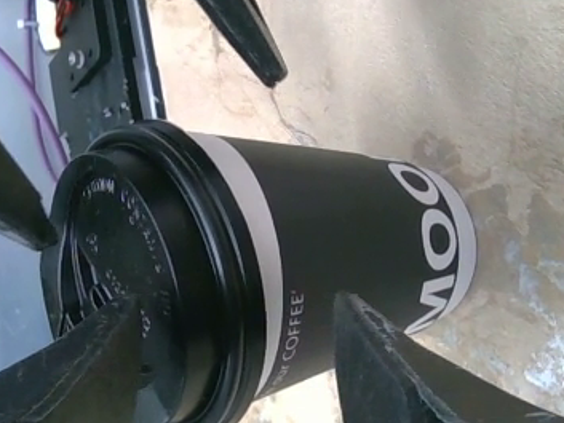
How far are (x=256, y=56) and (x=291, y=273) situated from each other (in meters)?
0.05

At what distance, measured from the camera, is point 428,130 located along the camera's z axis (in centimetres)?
23.4

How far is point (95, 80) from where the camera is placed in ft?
1.52

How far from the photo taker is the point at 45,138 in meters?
0.55

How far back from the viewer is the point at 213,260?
14.3 centimetres

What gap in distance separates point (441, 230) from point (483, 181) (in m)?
0.03

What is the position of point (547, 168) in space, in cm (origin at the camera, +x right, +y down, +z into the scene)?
(8.2, -1.3, 20.0)

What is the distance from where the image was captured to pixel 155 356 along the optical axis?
15.1 cm

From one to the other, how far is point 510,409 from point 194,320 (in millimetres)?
77

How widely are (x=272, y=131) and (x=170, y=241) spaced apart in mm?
174

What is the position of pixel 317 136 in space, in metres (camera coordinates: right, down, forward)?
(0.015, -0.033, 0.282)

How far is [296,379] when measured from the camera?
0.17m

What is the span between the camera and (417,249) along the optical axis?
7.67 inches

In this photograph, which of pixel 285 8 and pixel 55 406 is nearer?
pixel 55 406

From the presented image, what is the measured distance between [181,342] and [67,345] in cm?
3.9

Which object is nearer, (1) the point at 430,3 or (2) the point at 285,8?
(1) the point at 430,3

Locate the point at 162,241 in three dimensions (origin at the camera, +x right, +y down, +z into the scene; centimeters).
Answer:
(-2.7, 0.7, 14.1)

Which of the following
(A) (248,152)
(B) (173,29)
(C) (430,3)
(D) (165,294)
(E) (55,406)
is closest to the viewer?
(E) (55,406)

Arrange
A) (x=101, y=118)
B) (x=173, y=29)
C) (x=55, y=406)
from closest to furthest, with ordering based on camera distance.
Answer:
(x=55, y=406) < (x=173, y=29) < (x=101, y=118)

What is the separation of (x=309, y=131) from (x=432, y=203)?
9.5 centimetres

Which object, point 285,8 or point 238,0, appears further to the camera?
point 285,8

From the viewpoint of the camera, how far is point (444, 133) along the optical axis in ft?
0.75

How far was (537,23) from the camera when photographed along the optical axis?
0.20m
